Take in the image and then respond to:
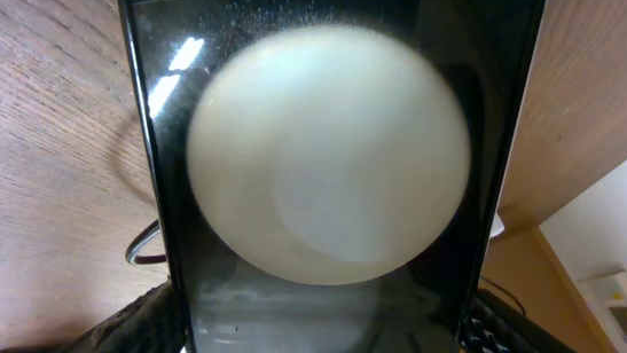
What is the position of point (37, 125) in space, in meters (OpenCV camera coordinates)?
(-0.092, -0.017, 0.128)

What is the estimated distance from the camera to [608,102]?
273mm

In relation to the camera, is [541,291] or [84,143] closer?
[84,143]

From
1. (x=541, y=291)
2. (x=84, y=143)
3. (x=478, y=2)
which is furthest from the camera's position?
(x=541, y=291)

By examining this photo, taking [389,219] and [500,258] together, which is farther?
[500,258]

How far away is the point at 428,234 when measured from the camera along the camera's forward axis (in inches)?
3.27

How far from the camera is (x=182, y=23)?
6.7 cm

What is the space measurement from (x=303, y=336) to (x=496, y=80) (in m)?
0.075

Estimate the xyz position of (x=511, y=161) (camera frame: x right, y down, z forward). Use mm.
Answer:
(180, -14, 328)

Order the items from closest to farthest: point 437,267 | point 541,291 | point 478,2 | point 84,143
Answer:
1. point 478,2
2. point 437,267
3. point 84,143
4. point 541,291

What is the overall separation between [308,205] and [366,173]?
0.014 metres

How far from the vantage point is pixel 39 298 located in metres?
0.267

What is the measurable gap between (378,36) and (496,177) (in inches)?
1.54

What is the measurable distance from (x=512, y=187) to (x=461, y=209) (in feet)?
1.288

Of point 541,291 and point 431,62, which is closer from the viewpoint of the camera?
point 431,62

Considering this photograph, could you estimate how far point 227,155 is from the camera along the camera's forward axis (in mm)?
76

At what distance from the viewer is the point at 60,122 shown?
12.9 cm

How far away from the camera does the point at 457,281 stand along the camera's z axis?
0.089m

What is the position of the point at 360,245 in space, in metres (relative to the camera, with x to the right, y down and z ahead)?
(0.011, 0.016, 0.084)

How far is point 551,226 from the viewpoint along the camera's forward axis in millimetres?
800

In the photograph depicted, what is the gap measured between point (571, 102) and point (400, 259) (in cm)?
24.2

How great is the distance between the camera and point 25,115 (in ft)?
0.402
